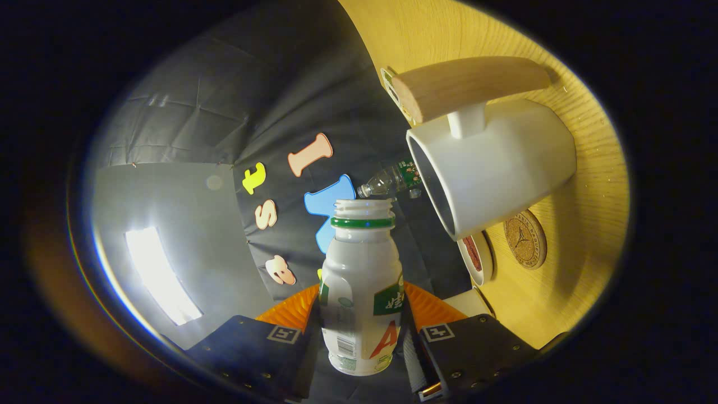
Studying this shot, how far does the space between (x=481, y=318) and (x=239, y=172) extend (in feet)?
4.94

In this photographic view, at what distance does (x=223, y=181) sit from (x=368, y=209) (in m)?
1.57

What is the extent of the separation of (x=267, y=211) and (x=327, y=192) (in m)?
0.47

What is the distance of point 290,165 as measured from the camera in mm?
961

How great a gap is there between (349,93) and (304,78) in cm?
25.0

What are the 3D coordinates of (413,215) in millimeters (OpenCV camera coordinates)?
(212, 30, 760)

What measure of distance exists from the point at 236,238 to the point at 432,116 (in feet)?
5.09

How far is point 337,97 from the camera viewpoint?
0.77 meters

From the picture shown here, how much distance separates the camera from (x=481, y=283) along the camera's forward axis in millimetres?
279

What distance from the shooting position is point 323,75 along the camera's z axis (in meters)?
0.64

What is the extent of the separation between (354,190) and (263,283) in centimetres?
118.0

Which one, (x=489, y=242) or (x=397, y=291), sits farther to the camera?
(x=489, y=242)

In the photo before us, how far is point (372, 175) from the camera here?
820 millimetres

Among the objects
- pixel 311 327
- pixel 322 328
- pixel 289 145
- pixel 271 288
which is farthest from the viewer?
pixel 271 288

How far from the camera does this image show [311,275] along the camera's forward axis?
0.96m

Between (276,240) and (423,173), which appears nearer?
(423,173)

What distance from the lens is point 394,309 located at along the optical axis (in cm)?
9.7

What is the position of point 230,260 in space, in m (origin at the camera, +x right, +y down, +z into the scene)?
(-1.024, 0.457, 1.095)

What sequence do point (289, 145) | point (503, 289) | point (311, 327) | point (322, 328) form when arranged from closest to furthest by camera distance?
1. point (311, 327)
2. point (322, 328)
3. point (503, 289)
4. point (289, 145)

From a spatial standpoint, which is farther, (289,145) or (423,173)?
(289,145)

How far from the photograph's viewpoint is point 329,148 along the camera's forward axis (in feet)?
2.87

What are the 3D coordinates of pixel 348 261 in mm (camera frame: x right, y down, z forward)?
(-8, 32, 95)

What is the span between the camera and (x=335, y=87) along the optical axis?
720mm
